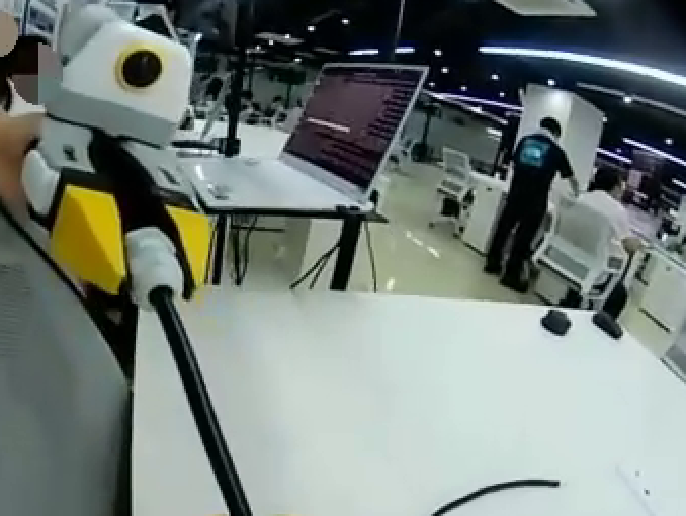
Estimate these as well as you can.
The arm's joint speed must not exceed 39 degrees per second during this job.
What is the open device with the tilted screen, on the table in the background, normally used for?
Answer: Computing tasks
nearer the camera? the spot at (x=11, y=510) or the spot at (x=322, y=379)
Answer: It's the spot at (x=11, y=510).
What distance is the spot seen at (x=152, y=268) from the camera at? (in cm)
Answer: Depth: 13.9 cm.
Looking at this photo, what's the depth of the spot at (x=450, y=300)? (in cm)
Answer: The camera is 80.8 cm from the spot at (x=450, y=300).
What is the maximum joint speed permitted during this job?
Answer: The maximum permitted joint speed is 39 degrees per second.
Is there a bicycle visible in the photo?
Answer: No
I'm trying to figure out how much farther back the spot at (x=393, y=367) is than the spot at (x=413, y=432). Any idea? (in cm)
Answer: About 10.8 cm further away.
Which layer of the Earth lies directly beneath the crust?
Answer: The mantle
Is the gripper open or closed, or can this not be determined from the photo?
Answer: It cannot be determined
